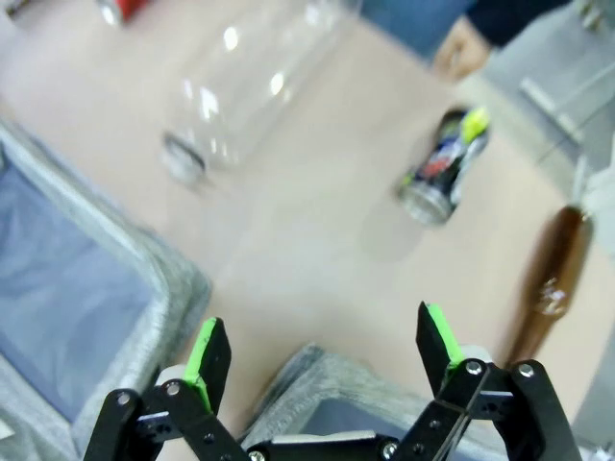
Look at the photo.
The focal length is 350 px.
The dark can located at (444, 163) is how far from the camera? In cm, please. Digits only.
31.0
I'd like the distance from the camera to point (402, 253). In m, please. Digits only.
0.322
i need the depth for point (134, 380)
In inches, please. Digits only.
8.1
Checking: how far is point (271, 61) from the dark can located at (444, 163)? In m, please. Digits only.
0.213
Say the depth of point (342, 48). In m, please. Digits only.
0.362
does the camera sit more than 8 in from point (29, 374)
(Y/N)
Y.
